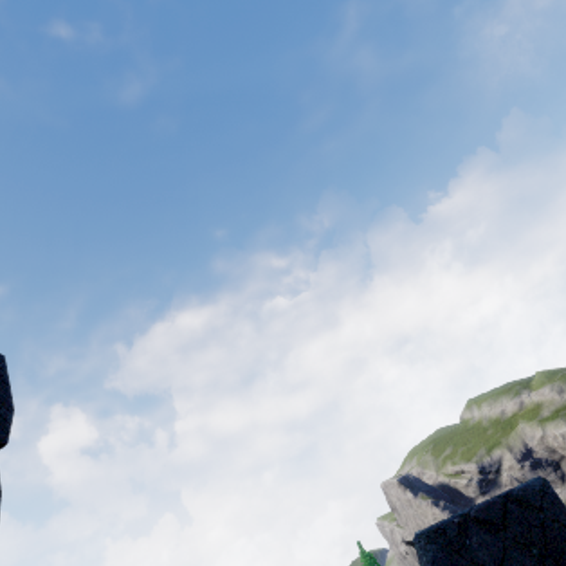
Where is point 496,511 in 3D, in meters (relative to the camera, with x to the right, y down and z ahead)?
(1.85, 1.99, 5.92)

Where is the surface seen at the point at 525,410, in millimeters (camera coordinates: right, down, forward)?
(31766, 16118, 87361)

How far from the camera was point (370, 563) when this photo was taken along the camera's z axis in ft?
115

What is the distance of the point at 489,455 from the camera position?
276 ft

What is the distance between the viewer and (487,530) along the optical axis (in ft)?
19.2

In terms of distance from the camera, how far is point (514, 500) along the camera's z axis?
5955 millimetres

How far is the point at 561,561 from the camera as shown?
18.8 ft

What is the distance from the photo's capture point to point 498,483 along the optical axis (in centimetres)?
8307

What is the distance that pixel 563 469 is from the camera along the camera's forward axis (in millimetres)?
78996

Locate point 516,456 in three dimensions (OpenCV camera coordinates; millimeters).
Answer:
(28454, 20977, 82135)

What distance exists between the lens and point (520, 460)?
268 ft

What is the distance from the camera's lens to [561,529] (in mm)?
5839
